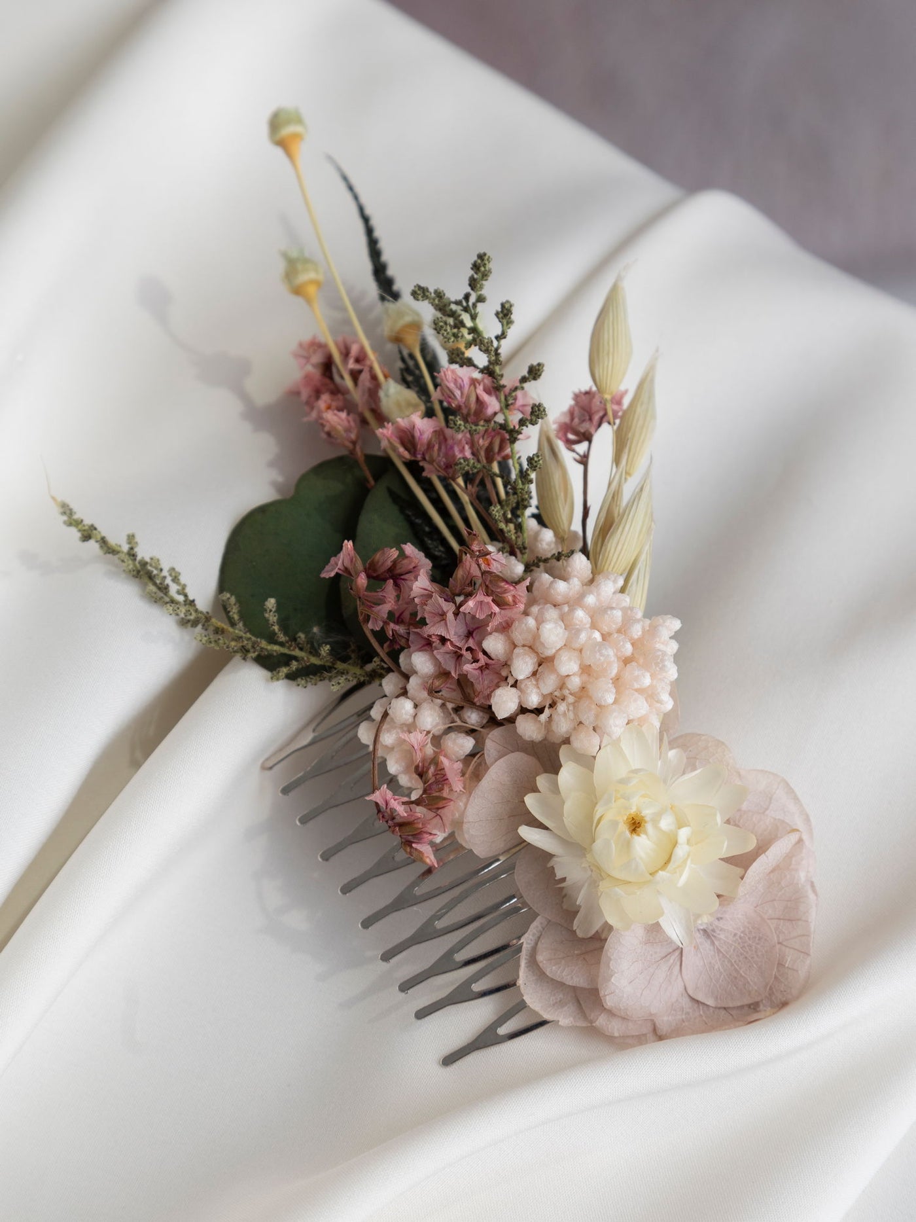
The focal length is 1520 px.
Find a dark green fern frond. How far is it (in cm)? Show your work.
Pixel: (390, 296)
Opposite edges: (331, 156), (431, 408)
Span in the image = √((431 - 331)² + (408 - 156)²) = 271 px
Actual span ≈ 4.6 cm
Depth = focal length × actual span / span in the image = 1520 × 4.6 / 271 = 25.8 cm
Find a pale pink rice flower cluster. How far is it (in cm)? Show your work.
Pixel: (581, 656)
Opposite edges: (532, 522), (608, 737)
Span in the image = √((608 - 532)² + (737 - 522)²) = 228 px
Actual span ≈ 3.2 cm
Depth = focal length × actual span / span in the image = 1520 × 3.2 / 228 = 21.3 cm
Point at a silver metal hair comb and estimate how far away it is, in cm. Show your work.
Pixel: (455, 886)
Opposite edges: (308, 725), (528, 1029)
Span in the image = √((528 - 308)² + (1029 - 725)²) = 375 px
Actual span ≈ 5.8 cm
Depth = focal length × actual span / span in the image = 1520 × 5.8 / 375 = 23.5 cm
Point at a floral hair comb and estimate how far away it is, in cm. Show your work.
Pixel: (507, 675)
Opposite edges: (273, 118), (676, 1034)
Span in the image = √((676 - 273)² + (1034 - 118)²) = 1001 px
Actual span ≈ 14.4 cm
Depth = focal length × actual span / span in the image = 1520 × 14.4 / 1001 = 21.9 cm
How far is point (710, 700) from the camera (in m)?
0.246
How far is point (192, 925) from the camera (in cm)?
23.9
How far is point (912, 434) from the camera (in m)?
0.262
